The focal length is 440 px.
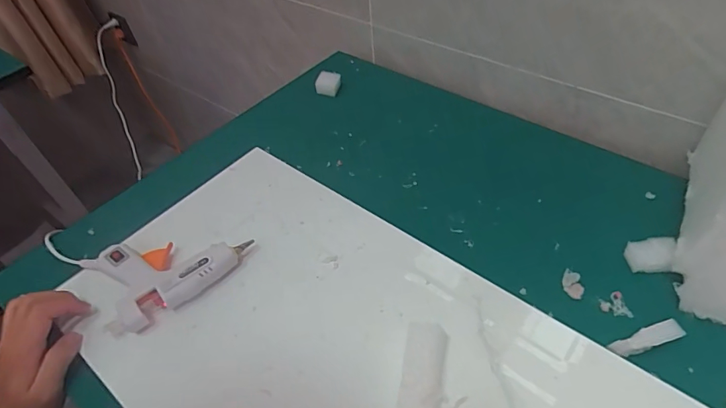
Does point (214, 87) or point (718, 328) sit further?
point (214, 87)

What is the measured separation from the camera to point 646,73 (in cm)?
51.2

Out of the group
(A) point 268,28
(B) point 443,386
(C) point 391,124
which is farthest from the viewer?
(A) point 268,28

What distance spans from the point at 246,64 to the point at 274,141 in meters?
0.555

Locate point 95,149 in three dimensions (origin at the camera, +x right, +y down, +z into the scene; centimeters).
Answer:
(-89.2, -18.2, 150.8)

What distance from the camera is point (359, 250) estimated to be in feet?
1.594

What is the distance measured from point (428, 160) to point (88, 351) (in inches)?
16.57

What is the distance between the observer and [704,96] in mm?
490

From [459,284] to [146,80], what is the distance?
139.3 centimetres

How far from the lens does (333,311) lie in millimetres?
438

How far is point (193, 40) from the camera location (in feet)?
3.869

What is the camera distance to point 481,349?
39.8 cm

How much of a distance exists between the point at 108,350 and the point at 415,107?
490 mm

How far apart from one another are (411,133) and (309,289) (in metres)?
0.276

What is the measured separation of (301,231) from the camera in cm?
51.1

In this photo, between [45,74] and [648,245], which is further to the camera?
[45,74]

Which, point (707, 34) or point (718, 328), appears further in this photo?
point (707, 34)

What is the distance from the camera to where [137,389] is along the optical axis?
0.400m

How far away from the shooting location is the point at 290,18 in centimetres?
87.3

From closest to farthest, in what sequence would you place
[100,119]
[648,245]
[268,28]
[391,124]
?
1. [648,245]
2. [391,124]
3. [268,28]
4. [100,119]

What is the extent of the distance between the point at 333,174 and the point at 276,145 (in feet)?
0.322

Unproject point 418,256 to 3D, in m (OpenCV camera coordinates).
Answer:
(0.060, 0.057, 0.473)

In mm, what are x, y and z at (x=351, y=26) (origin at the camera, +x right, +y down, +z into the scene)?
(-20, -314, 781)
